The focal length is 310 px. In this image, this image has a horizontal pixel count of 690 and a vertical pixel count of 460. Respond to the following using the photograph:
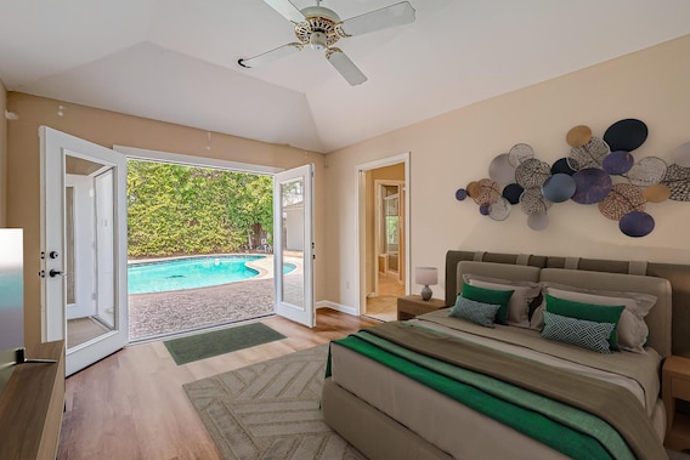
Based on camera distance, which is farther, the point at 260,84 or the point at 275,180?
the point at 275,180

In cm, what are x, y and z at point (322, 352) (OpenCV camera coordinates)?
(-25, 136, 346)

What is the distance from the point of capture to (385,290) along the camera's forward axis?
6.72 meters

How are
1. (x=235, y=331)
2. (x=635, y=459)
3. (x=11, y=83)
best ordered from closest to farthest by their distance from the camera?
(x=635, y=459) → (x=11, y=83) → (x=235, y=331)

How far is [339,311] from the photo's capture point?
5246 millimetres

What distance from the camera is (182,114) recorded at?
3878mm

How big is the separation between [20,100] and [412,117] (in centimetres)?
410

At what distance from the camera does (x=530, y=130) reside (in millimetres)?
3072

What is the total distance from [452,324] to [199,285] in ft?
22.9

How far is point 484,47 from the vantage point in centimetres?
286

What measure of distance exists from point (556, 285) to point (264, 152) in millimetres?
4087

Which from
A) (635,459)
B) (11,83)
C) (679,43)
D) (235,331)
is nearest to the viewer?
(635,459)

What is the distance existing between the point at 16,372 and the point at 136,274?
26.8 ft

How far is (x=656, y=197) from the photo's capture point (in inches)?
93.0

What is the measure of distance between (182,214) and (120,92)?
790cm

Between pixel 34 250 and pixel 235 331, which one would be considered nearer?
pixel 34 250

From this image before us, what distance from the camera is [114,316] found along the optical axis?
11.6 ft

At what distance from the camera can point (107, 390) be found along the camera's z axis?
2723 millimetres

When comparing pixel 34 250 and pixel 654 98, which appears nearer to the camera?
pixel 654 98

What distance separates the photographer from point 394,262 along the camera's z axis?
852cm

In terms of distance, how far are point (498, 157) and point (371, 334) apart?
2.29 metres

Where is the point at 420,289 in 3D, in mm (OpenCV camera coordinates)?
(979, 772, 4025)

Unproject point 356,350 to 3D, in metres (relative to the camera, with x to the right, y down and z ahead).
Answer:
(0.08, 0.78, 2.03)
